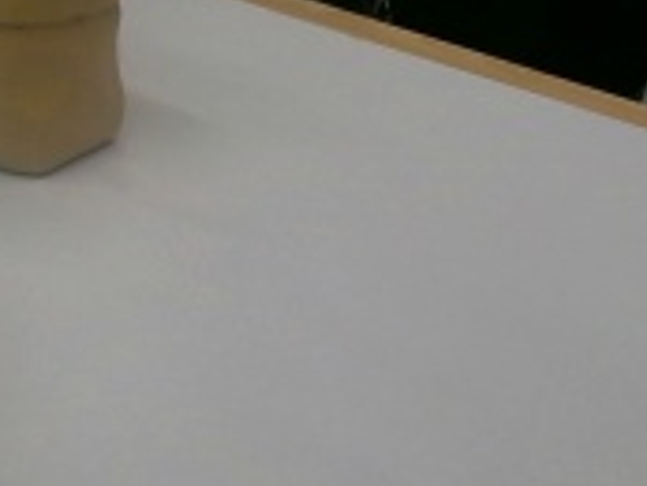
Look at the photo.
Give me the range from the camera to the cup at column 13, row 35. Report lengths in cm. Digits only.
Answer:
27.4
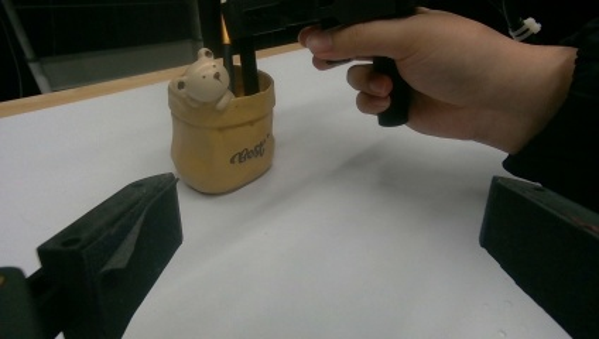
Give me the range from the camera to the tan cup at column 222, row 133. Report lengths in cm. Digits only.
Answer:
21.0
